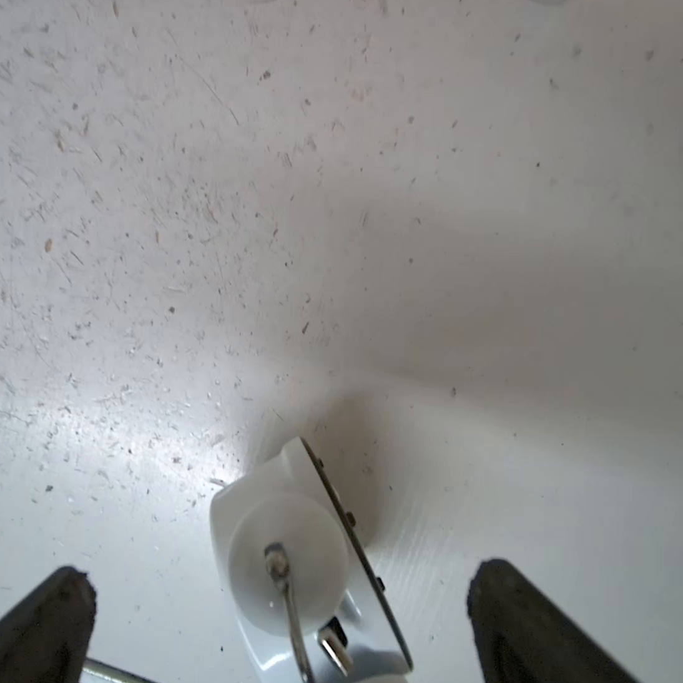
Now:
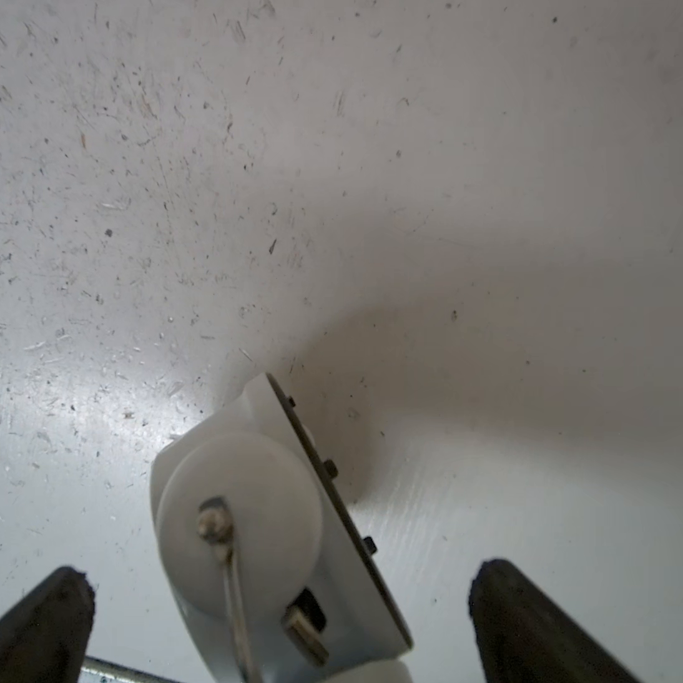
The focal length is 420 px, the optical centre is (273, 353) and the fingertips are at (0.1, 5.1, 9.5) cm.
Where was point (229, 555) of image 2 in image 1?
[286, 588]
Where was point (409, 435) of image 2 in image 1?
[413, 490]
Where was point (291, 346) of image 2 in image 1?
[317, 409]
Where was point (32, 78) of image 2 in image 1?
[120, 187]
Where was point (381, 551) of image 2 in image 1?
[388, 589]
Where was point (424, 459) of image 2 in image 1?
[425, 512]
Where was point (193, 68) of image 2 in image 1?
[249, 186]
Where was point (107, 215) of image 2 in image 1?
[171, 296]
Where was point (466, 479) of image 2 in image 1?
[461, 531]
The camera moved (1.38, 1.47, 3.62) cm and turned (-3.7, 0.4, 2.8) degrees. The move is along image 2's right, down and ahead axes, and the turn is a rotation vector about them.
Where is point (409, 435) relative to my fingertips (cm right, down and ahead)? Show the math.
Match in image 1: (413, 490)
Lens distortion: small, but non-square pixels can throw off triangulation
Depth by eye ≈ 17.8 cm
Right of the camera ≈ 5.8 cm
Down from the camera ≈ 3.2 cm
From the fingertips = (right, down, depth) − fingertips = (5.8, 3.2, 17.8) − (0.1, 5.1, 9.5) = (5.7, -1.9, 8.3) cm
Between the fingers? no
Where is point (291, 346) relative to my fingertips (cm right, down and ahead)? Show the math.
Match in image 1: (317, 409)
Lens distortion: small, but non-square pixels can throw off triangulation
Depth by eye ≈ 17.4 cm
Right of the camera = (x − centre x) × depth ÷ focal length = (291 − 273) × 17.4 ÷ 420 = 0.7 cm
Down from the camera = (y − centre y) × depth ÷ focal length = (346 − 353) × 17.4 ÷ 420 = -0.3 cm
From the fingertips = (right, down, depth) − fingertips = (0.7, -0.3, 17.4) − (0.1, 5.1, 9.5) = (0.6, -5.4, 7.9) cm
Between the fingers? no
